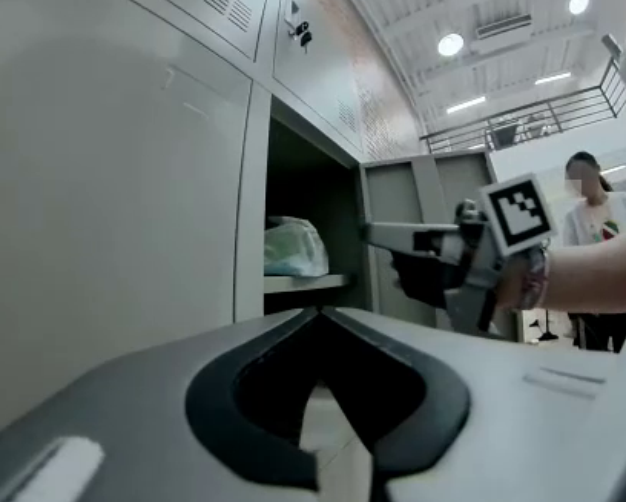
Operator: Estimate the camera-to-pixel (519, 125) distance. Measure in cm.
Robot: 318.5
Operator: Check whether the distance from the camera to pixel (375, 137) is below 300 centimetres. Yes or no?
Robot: yes
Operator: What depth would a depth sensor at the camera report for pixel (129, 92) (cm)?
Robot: 11.0
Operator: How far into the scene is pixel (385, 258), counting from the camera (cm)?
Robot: 41.5
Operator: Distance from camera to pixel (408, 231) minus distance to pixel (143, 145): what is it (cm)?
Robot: 9.7
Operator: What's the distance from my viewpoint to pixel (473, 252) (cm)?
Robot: 18.8
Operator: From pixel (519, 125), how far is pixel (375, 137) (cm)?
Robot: 401.5
